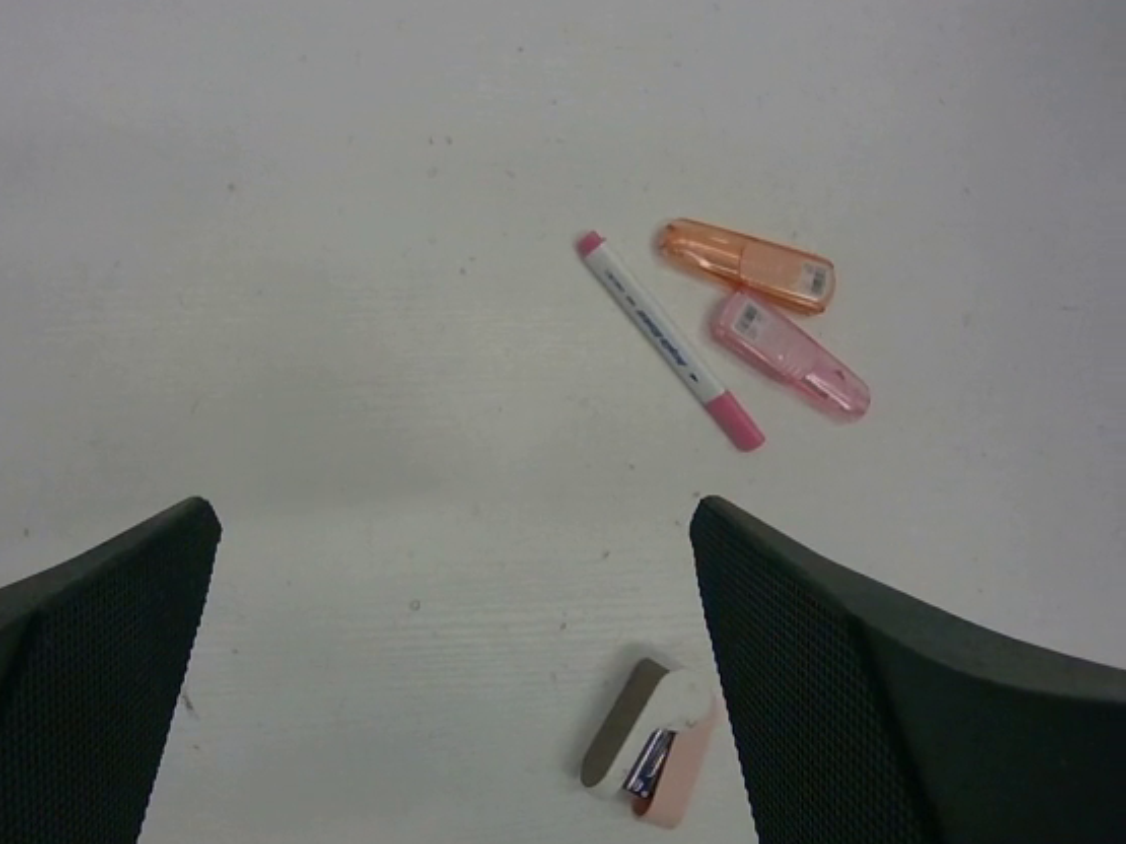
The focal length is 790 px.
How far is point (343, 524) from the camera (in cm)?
32.7
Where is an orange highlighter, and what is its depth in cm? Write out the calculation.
Pixel: (786, 274)
Edges: (659, 234), (832, 291)
Apparent span = sqrt((832 - 659)^2 + (291 - 234)^2) = 182 px
True span ≈ 8.5 cm
Depth = focal length * true span / apparent span = 790 * 8.5 / 182 = 36.9 cm
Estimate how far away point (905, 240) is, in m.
0.387
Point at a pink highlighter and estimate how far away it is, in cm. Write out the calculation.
Pixel: (749, 325)
Edges: (778, 380), (809, 335)
Apparent span = sqrt((809 - 778)^2 + (380 - 335)^2) = 55 px
True span ≈ 2.5 cm
Depth = focal length * true span / apparent span = 790 * 2.5 / 55 = 35.9 cm
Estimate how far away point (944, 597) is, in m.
0.379
